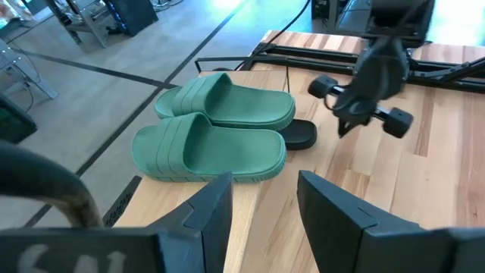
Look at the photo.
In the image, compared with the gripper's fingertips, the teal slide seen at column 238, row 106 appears higher.
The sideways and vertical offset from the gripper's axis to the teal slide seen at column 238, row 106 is 2.2 cm to the left and 3.9 cm down.
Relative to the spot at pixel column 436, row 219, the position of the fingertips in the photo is higher.
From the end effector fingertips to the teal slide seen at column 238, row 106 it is 33.2 cm.
